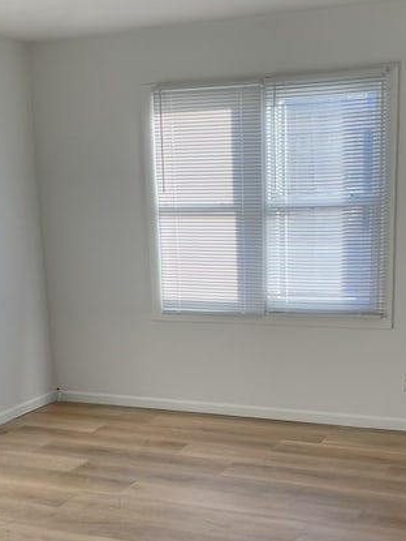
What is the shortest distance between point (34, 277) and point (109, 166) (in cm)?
99

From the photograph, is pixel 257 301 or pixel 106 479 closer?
pixel 106 479

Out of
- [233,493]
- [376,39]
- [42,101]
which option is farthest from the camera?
[42,101]

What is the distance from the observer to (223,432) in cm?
498

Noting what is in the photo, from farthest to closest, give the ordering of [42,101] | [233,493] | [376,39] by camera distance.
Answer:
[42,101]
[376,39]
[233,493]

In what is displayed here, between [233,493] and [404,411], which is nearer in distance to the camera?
[233,493]

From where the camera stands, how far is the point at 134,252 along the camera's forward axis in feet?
18.2

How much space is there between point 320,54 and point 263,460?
98.1 inches

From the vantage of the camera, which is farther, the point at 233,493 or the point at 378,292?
the point at 378,292

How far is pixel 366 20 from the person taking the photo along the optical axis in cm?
478

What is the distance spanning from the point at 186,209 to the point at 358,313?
1377 mm

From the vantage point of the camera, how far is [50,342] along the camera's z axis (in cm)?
591

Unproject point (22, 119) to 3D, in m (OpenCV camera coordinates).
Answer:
(-1.28, -1.06, 5.68)

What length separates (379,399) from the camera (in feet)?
16.1

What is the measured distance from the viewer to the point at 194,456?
4515mm

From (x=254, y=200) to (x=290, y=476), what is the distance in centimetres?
188

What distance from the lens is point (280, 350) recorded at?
16.9 ft

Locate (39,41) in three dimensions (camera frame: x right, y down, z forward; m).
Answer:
(-1.14, -1.57, 5.64)

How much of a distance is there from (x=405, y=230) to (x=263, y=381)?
4.52 feet

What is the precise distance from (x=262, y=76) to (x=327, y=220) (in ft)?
3.26

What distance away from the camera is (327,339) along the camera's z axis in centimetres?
501

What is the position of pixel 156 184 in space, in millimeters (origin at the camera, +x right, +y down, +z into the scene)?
(-318, -579, 5429)

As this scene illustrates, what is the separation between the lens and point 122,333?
5.65m
